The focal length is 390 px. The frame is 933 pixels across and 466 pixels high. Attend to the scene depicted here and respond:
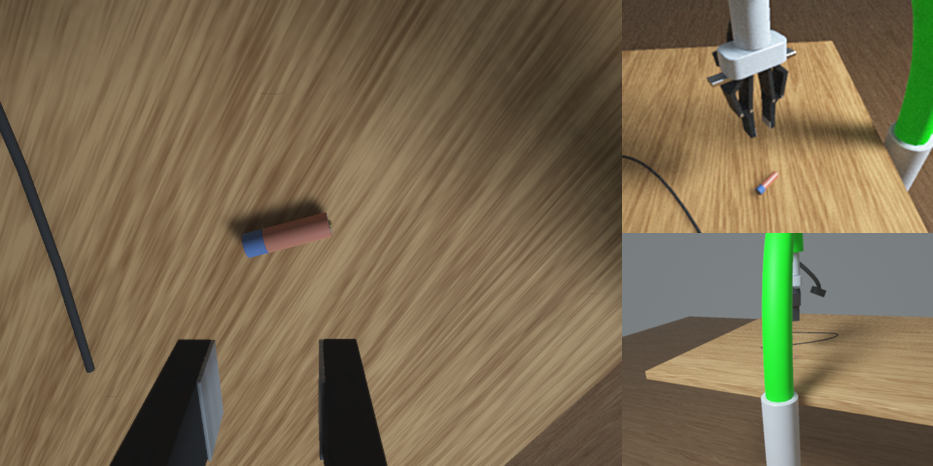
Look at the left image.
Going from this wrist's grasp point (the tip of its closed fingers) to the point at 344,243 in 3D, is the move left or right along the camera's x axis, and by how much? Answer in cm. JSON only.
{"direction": "right", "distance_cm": 3.1}

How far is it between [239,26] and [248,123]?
0.045 m

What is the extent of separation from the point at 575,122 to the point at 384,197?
108mm

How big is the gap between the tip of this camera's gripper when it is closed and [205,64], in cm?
15.9

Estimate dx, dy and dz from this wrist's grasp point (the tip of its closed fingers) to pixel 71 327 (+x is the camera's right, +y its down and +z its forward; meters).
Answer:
(-0.146, 0.025, 0.154)

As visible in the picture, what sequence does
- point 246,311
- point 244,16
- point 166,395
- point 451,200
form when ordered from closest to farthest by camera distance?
point 166,395 < point 244,16 < point 451,200 < point 246,311

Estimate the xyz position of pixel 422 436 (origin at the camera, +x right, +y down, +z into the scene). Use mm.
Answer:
(85, 157, 297)

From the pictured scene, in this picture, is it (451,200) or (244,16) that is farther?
(451,200)

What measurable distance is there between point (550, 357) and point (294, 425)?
7.43 inches

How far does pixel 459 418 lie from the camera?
0.952 ft

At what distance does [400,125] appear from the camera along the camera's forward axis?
0.676ft

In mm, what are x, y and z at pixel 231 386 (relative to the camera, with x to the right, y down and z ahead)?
(-56, 109, 275)

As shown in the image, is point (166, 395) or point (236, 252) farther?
point (236, 252)

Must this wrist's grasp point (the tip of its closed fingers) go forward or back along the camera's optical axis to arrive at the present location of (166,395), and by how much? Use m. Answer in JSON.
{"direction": "back", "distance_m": 0.021}

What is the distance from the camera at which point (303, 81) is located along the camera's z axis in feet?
0.645

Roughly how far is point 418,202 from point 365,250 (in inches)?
1.65

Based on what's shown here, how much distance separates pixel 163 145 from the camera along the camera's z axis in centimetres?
20.8

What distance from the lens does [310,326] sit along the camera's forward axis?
25.5 centimetres

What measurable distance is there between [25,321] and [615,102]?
37.0cm

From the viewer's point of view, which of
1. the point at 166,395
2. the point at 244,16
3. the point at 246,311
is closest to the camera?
the point at 166,395

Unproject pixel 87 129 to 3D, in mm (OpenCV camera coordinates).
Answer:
(-118, -55, 204)

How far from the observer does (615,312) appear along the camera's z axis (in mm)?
255

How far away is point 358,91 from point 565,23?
0.343ft

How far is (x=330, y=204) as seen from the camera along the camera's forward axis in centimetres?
22.3

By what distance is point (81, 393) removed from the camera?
0.902 feet

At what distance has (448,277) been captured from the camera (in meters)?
0.242
